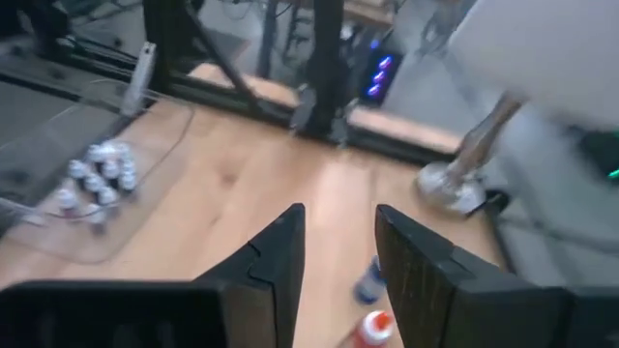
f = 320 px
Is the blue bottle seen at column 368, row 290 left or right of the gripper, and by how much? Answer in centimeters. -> Right: 6.8 cm
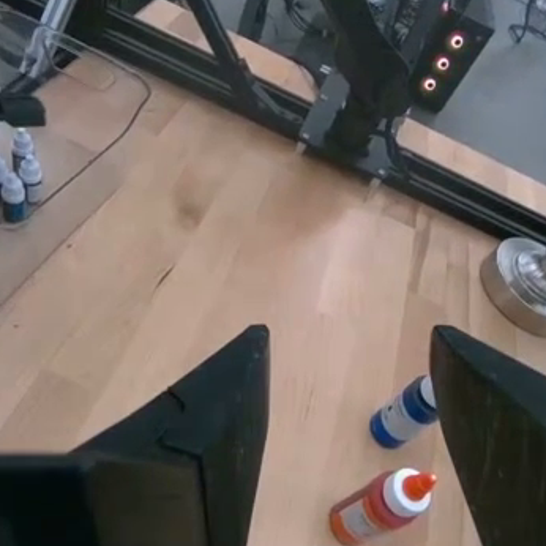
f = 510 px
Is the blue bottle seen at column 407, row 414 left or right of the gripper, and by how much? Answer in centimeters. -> Right: 8.1 cm
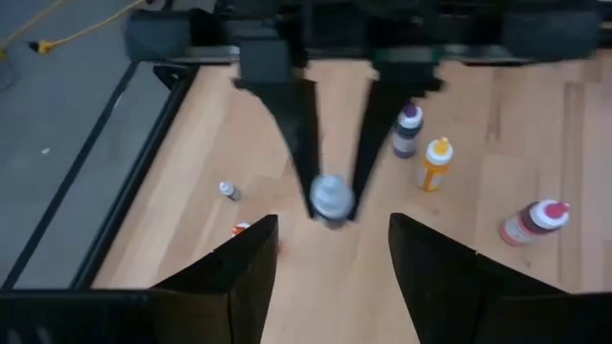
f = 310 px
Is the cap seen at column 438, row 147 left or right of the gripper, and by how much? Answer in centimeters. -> Right: 13.4 cm
